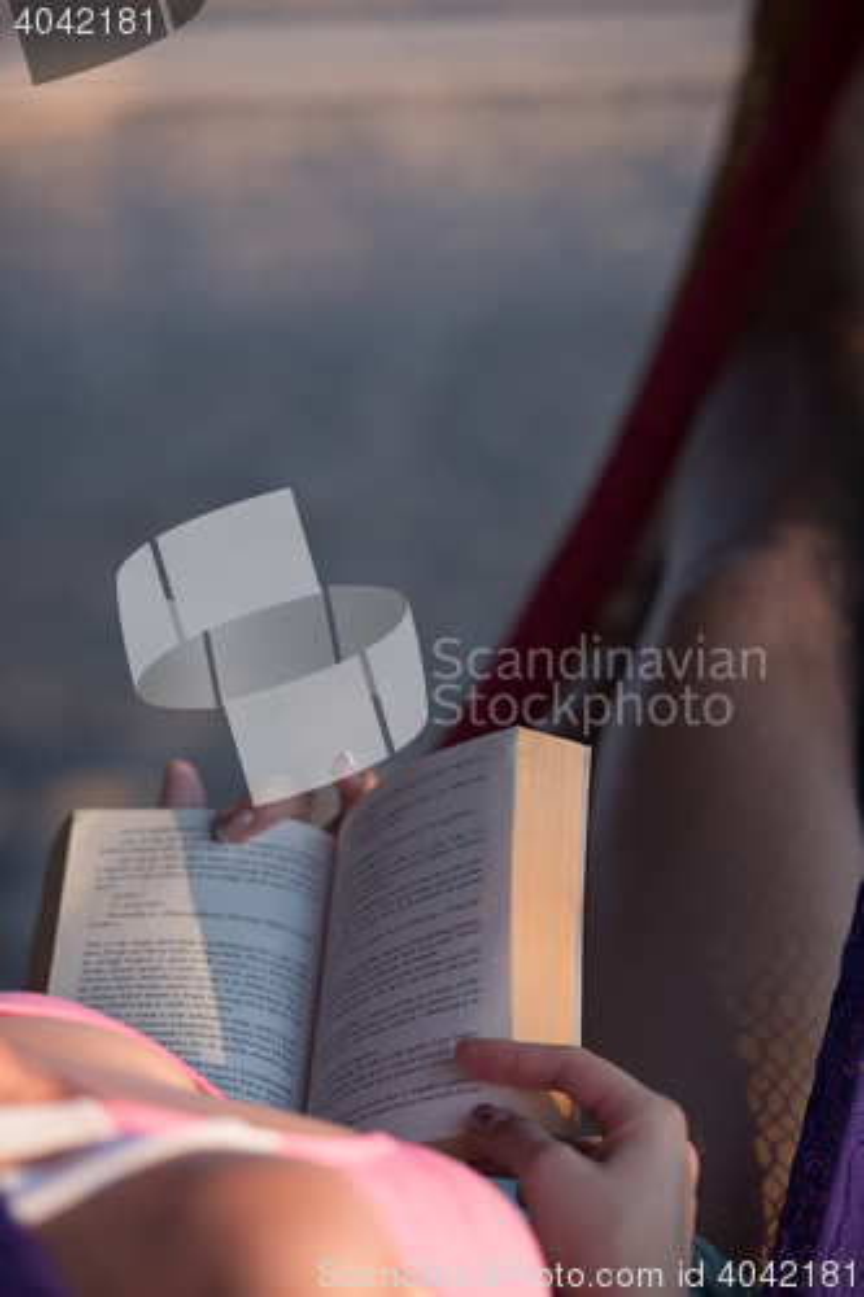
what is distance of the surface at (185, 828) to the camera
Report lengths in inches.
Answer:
36.6
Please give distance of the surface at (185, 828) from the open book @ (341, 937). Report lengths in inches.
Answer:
4.2
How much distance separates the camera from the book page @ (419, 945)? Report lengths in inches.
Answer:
32.4
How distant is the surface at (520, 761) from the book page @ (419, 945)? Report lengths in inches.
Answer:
3.6
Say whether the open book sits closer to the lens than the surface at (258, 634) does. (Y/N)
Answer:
Y
